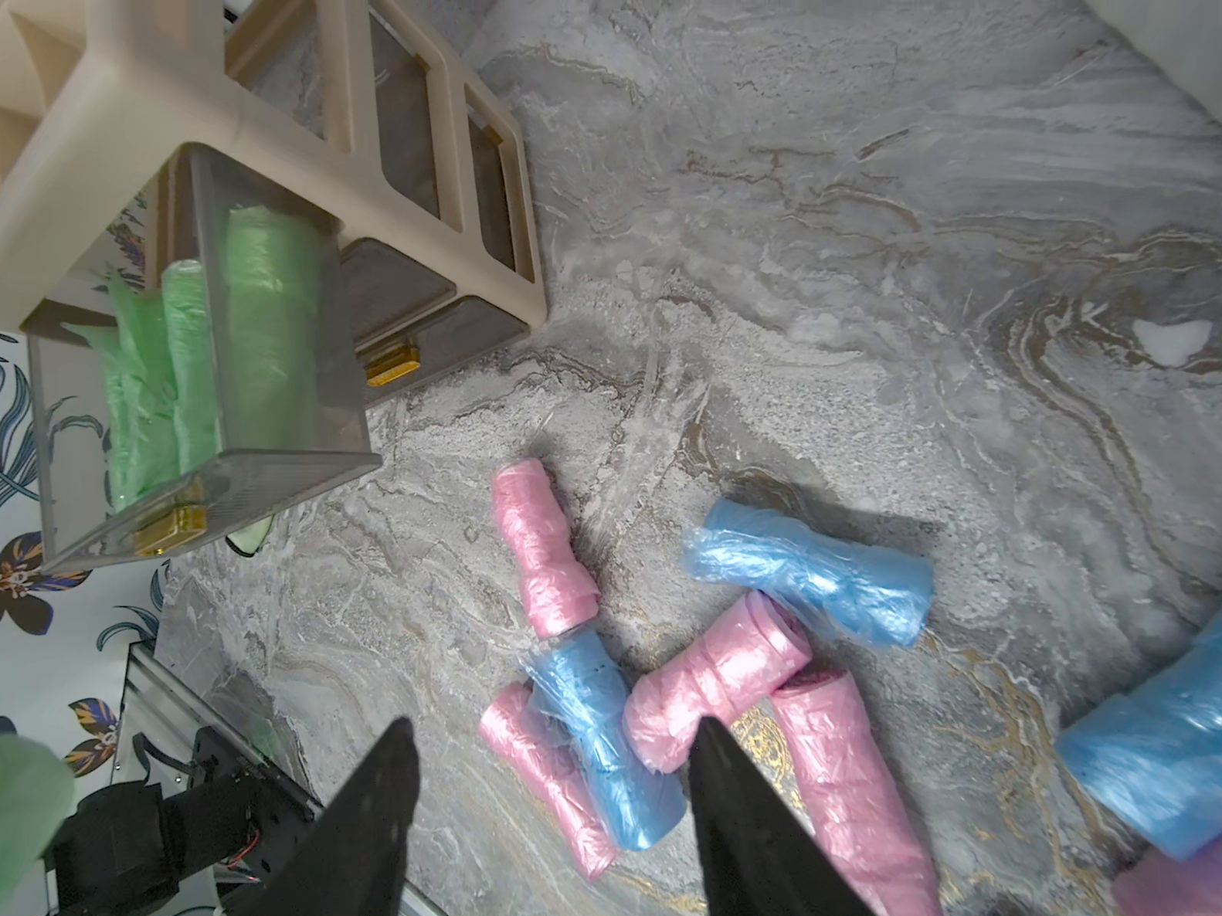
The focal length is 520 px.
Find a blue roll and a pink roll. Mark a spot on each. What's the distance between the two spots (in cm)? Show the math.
Blue roll: at (855, 590), depth ≈ 22.6 cm
Pink roll: at (752, 651), depth ≈ 24.3 cm
Difference in the image plane ≈ 4.9 cm
Depth difference = 24.3 - 22.6 = 1.7 cm
Total distance = sqrt(difference in the image plane^2 + depth difference^2) = sqrt(4.9^2 + 1.7^2) = 5.2 cm
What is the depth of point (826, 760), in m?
0.230
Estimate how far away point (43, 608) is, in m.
0.585
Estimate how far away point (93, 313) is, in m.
0.287
